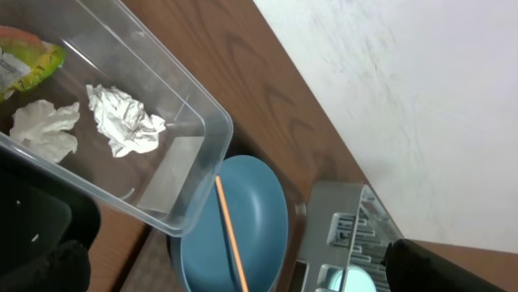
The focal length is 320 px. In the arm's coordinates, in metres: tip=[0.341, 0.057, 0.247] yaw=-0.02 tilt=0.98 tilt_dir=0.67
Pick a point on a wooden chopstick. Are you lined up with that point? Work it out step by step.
Wooden chopstick: pixel (243, 279)
Where the gripper would land if lowered vertically: (1, 202)
Gap right in the image: about 0.281 m
Gap up in the image: about -0.117 m
Image right, in the arm's axes = (cos(yaw), sin(yaw)) = (cos(-0.02), sin(-0.02)) = (1.000, -0.020)
Image up, in the arm's axes = (-sin(yaw), cos(yaw)) = (0.020, 1.000)
Move = gap right * image right + gap up * image up = 0.281 * (1.000, -0.020) + (-0.117) * (0.020, 1.000) = (0.279, -0.123) m
Goal = tip + move = (0.341, 0.057) + (0.279, -0.123) = (0.620, -0.066) m
Distance to move = sqrt(0.279^2 + (-0.123)^2) = 0.305 m
Lined up (within 0.02 m)? 0.305 >= 0.02, so no
